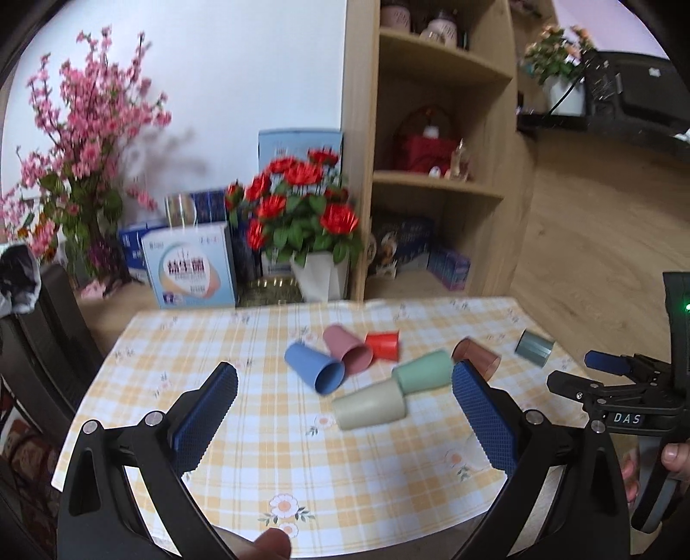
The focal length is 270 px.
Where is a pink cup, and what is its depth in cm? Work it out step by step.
Position in the image: (339, 337)
Edges: (330, 325), (364, 369)
Size in the image = √((364 - 330)² + (369 - 325)²) = 56 px
Physical size ≈ 11.6 cm
Depth = focal length × physical size / size in the image = 270 × 11.6 / 56 = 55.9 cm
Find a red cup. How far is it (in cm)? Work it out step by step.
Position in the image: (384, 345)
Edges: (369, 347), (399, 346)
Size in the image = √((399 - 369)² + (347 - 346)²) = 30 px
Physical size ≈ 5.9 cm
Depth = focal length × physical size / size in the image = 270 × 5.9 / 30 = 53.1 cm
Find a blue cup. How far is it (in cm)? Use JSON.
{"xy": [315, 372], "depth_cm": 42.6}
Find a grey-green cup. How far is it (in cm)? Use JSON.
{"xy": [427, 372], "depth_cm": 44.3}
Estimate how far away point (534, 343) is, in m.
0.508
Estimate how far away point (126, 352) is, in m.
0.481
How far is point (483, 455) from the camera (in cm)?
32.8
